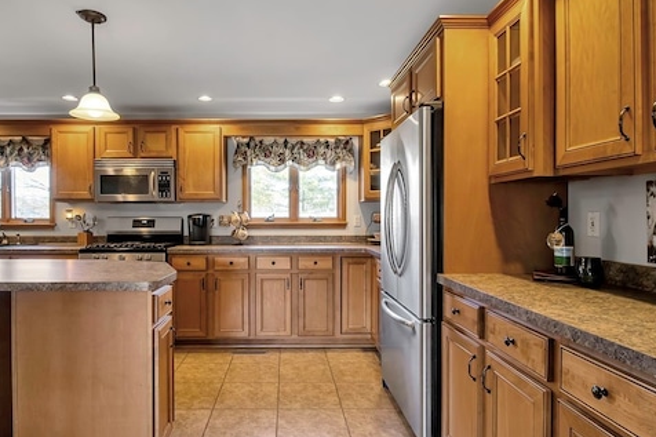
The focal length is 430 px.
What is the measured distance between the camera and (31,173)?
4.29 meters

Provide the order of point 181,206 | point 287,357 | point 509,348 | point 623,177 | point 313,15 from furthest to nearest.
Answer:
point 181,206 > point 287,357 > point 313,15 > point 623,177 > point 509,348

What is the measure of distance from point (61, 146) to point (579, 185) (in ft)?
13.9

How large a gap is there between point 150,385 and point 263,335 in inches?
80.4

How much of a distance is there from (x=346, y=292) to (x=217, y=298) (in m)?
1.17

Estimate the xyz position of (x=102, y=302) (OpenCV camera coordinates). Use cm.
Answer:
(-97, 36, 172)

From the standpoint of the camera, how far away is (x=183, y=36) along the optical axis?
103 inches

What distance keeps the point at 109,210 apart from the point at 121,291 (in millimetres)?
2955

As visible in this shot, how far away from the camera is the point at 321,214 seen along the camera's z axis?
4.53 metres

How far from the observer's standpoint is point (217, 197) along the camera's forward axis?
409 centimetres

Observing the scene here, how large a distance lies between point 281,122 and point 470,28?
2.32 m

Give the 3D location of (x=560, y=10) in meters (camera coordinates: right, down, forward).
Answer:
(0.89, -0.80, 1.77)

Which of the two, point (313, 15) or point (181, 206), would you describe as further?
point (181, 206)

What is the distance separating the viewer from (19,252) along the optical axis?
3.74m

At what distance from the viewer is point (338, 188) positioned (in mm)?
4545

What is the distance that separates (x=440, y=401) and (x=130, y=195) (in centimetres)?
332

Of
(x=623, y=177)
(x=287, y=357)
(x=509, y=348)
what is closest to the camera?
(x=509, y=348)

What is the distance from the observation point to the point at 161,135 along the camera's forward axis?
406cm

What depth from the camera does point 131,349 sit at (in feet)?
5.69

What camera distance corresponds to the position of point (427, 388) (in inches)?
80.7

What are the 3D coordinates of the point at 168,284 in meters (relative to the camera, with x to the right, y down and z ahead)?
(-0.76, 0.32, 1.96)

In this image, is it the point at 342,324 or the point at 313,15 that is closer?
the point at 313,15

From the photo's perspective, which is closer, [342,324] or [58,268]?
[58,268]
